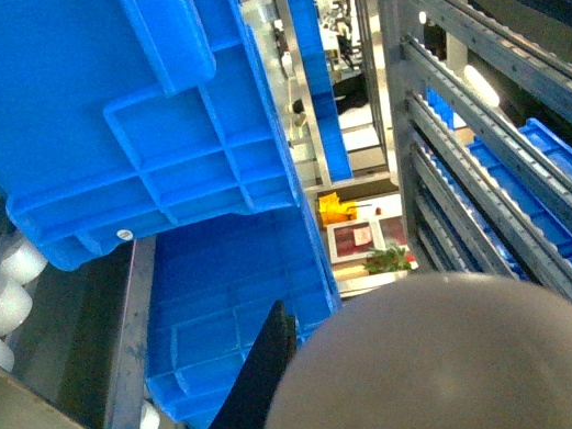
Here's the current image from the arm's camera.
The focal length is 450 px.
depth of the point at (292, 375) - 3 inches
depth of the point at (459, 205) - 41 inches
depth of the point at (515, 248) - 31 inches
depth of the point at (290, 411) - 3 inches
